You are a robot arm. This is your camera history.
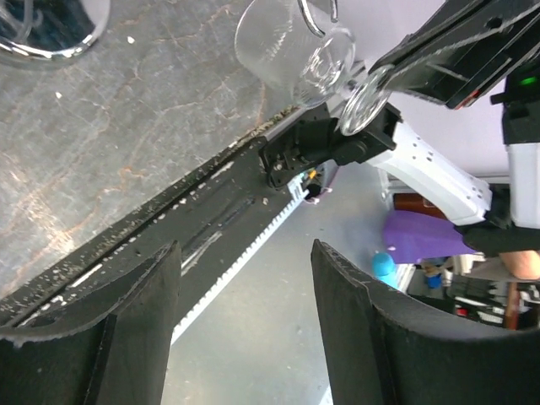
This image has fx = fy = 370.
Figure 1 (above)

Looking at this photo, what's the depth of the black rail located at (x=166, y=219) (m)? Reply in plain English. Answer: About 0.393 m from the camera.
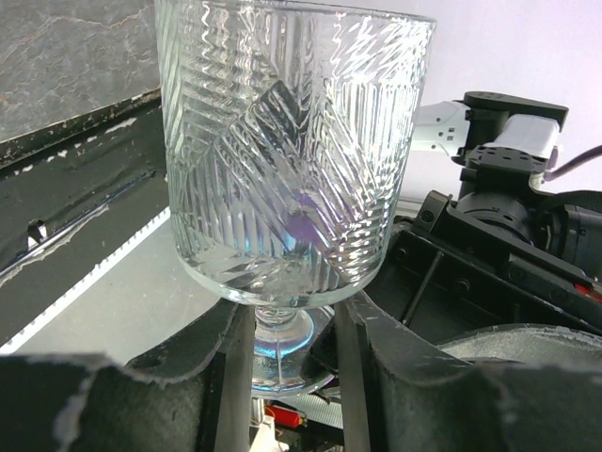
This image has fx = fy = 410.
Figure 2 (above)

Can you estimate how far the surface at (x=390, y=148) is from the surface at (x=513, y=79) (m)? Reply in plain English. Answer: approx 0.719 m
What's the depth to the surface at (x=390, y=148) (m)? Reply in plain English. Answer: Maybe 0.097 m.
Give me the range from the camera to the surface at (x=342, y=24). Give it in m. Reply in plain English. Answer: I'd estimate 0.079 m.
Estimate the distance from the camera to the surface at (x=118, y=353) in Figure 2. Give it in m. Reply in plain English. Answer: 0.435 m from the camera.
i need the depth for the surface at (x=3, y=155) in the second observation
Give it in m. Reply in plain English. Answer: The camera is 0.285 m from the surface at (x=3, y=155) in the second observation.
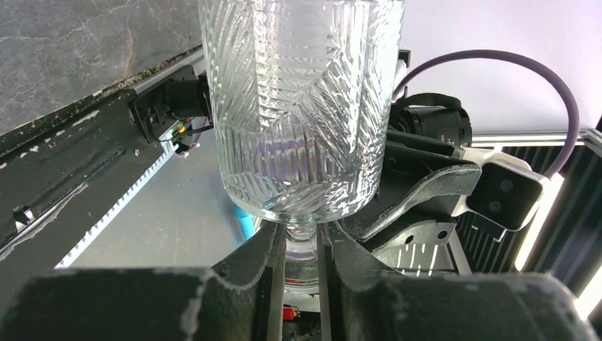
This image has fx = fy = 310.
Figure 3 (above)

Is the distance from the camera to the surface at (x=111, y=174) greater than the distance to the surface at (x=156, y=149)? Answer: no
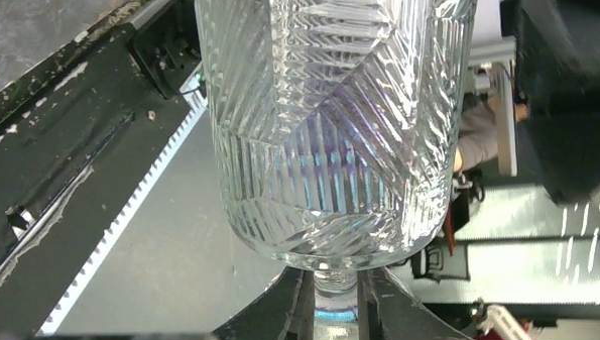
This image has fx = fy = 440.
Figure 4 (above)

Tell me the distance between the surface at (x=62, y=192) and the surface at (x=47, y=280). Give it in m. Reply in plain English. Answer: About 0.070 m.
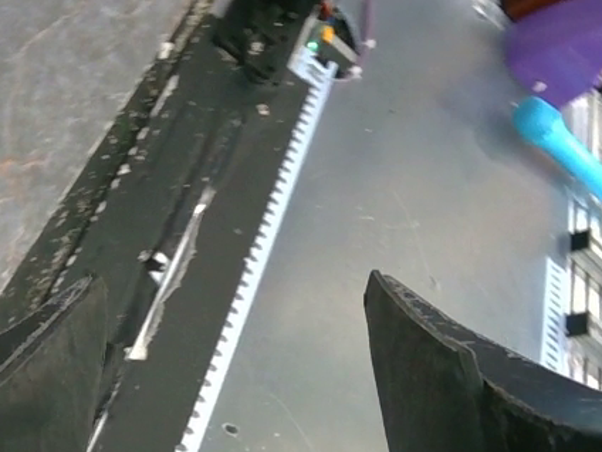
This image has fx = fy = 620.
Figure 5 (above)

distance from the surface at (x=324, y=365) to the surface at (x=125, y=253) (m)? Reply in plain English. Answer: They're about 0.174 m apart.
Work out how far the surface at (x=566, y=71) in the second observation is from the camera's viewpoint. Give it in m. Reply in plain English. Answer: It's about 0.660 m away.
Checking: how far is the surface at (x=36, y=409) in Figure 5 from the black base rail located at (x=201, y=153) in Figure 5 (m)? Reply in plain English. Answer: That's roughly 0.367 m.
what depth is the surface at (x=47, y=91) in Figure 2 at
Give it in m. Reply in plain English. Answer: The surface at (x=47, y=91) in Figure 2 sits about 0.309 m away.
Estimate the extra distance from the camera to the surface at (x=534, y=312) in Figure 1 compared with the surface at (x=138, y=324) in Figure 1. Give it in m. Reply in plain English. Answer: It's 3.007 m farther away.
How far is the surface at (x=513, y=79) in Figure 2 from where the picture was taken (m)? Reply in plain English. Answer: It's roughly 0.687 m from the lens.
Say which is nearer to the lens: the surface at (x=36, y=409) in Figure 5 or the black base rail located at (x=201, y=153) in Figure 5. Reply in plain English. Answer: The surface at (x=36, y=409) in Figure 5 is closest.
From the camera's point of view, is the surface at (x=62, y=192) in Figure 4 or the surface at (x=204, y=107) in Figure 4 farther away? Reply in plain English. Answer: The surface at (x=204, y=107) in Figure 4.
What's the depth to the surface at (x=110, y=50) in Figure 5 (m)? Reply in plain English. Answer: It's 0.427 m away.
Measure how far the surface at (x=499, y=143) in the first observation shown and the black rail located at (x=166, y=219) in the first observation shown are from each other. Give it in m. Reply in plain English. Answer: That's roughly 0.663 m.
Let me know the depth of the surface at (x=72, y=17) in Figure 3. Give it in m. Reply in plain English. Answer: Around 0.345 m.
